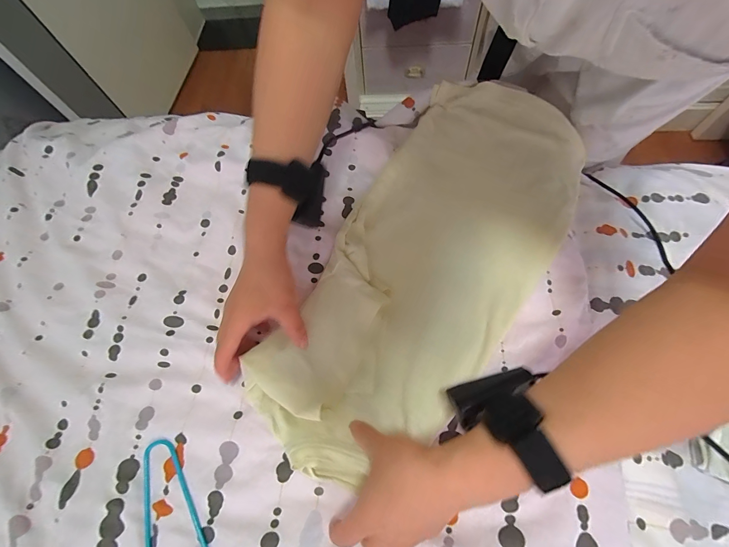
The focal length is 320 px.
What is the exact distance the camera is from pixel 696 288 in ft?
0.618

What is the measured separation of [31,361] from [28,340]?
0.086ft

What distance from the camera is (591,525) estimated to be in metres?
0.257

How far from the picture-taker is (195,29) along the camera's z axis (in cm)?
170.6

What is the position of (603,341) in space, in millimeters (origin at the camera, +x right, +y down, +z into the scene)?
(158, 45, 212)

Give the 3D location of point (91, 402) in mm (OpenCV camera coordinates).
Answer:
(-288, 136, 338)

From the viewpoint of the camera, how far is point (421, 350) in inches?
13.14

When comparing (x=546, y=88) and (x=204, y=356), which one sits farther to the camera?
(x=546, y=88)

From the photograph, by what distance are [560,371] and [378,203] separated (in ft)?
0.880

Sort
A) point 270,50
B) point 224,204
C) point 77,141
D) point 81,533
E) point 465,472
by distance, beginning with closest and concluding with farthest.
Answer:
1. point 465,472
2. point 270,50
3. point 81,533
4. point 224,204
5. point 77,141

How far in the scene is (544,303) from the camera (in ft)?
1.113

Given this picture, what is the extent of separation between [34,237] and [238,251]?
0.915 ft

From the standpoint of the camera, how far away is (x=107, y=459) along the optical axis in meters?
0.319

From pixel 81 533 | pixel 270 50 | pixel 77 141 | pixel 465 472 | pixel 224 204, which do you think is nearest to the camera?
pixel 465 472

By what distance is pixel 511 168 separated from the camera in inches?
15.76

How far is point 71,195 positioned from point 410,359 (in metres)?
0.494

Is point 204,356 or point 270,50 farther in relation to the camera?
point 204,356

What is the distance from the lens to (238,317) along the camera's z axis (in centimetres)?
28.9

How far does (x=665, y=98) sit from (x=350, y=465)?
1.803 feet

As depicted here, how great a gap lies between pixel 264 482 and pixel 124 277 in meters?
0.284

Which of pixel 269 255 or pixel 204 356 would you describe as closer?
pixel 269 255

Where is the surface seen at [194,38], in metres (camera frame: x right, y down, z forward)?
(-0.903, -1.253, 1.705)

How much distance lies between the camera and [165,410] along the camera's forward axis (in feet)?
1.077
